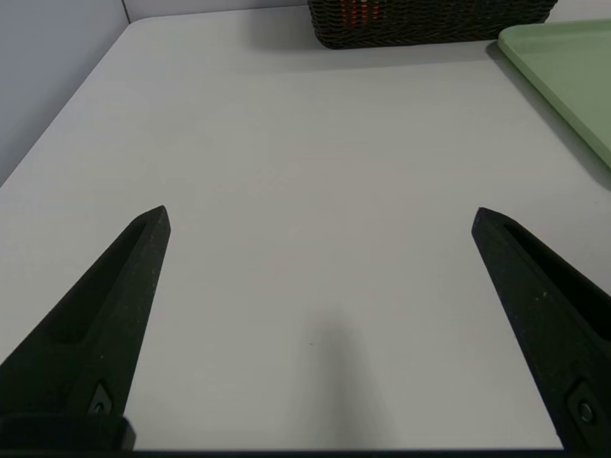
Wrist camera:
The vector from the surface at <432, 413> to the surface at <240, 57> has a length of 389 mm.
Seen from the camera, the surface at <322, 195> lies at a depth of 268 mm.
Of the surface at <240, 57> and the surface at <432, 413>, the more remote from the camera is the surface at <240, 57>.
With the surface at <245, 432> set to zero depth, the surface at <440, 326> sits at 32 mm.
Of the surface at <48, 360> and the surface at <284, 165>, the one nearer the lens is the surface at <48, 360>.
